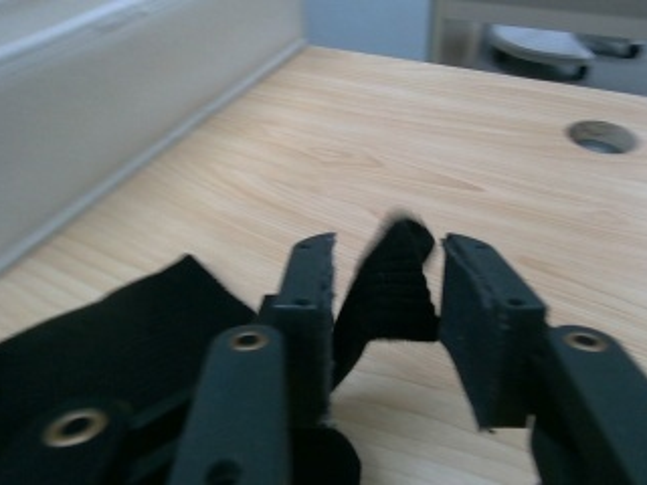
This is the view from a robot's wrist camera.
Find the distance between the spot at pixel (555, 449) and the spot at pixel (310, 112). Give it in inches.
roughly 13.5 inches

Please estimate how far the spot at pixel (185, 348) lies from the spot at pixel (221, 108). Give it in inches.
roughly 10.1 inches

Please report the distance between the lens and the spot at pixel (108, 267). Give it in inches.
roughly 10.1 inches

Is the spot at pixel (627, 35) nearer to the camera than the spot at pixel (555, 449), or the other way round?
the spot at pixel (555, 449)

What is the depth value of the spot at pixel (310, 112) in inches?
roughly 14.7 inches

